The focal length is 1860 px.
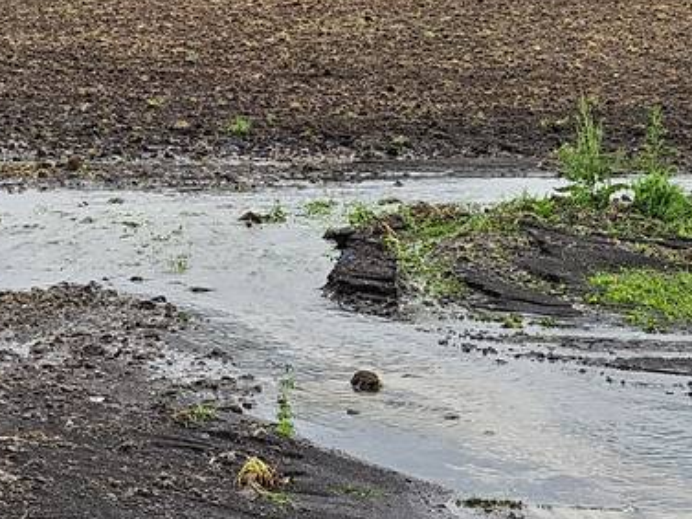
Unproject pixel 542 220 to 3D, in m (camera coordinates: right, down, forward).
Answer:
(1.67, -0.33, 15.86)

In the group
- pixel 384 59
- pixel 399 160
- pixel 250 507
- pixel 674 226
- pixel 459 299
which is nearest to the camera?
pixel 250 507

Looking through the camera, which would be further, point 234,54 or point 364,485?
point 234,54

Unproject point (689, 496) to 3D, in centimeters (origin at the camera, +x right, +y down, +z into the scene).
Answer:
(168, 116, 907)

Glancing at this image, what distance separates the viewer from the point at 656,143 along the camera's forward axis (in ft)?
65.5

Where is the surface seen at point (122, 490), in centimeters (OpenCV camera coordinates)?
(-98, 102, 814)

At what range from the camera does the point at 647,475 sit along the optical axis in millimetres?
9396

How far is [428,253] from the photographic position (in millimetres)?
14866

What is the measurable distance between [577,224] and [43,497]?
8674mm

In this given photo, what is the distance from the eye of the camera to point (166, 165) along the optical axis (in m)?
20.4

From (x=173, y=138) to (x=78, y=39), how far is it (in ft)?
29.0

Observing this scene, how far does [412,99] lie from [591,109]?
251 cm

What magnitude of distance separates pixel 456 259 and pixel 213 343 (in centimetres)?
320

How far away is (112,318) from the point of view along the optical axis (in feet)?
40.4

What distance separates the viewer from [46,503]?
306 inches

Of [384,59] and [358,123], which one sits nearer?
[358,123]

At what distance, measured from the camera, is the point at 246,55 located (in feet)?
93.8

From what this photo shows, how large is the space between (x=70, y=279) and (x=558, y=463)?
5.61 metres

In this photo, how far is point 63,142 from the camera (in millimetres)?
21561

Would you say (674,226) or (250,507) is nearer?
(250,507)

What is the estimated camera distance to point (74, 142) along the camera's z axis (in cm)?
2159

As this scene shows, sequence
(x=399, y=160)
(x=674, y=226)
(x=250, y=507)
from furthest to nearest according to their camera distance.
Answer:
(x=399, y=160) > (x=674, y=226) > (x=250, y=507)

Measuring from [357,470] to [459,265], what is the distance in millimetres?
5389
